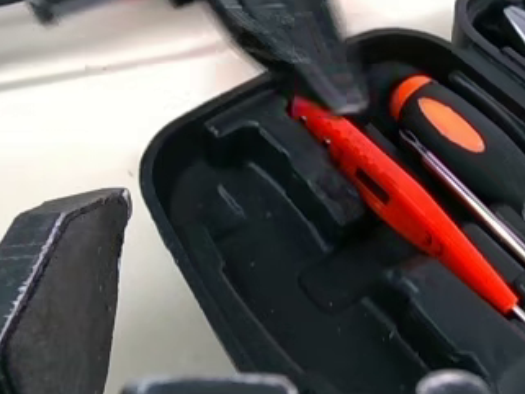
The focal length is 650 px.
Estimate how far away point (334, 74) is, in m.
0.18
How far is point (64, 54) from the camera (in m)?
0.29
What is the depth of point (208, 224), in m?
0.22
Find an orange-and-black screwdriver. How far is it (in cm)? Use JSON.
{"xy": [386, 187], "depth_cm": 21.5}
